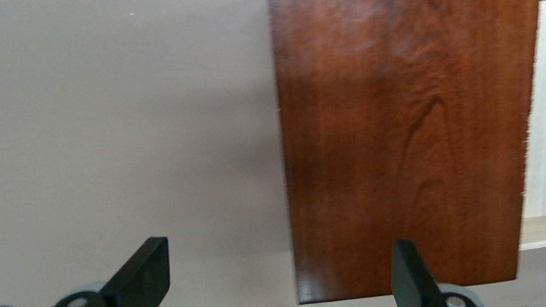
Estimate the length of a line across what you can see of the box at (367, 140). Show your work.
True size ≈ 25.1 cm
Edges: (282, 146), (526, 129)
Size in the image = √((526 − 282)² + (146 − 129)²) = 245 px
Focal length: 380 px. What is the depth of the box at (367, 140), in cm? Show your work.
Depth = focal length × true size ÷ size in the image = 380 × 25.1 ÷ 245 = 38.9 cm
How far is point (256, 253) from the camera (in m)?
0.644
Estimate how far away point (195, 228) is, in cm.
62.3
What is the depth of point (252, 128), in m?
0.587
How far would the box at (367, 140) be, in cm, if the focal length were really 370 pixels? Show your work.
Depth = focal length × true size ÷ size in the image = 370 × 25.1 ÷ 245 = 37.9 cm
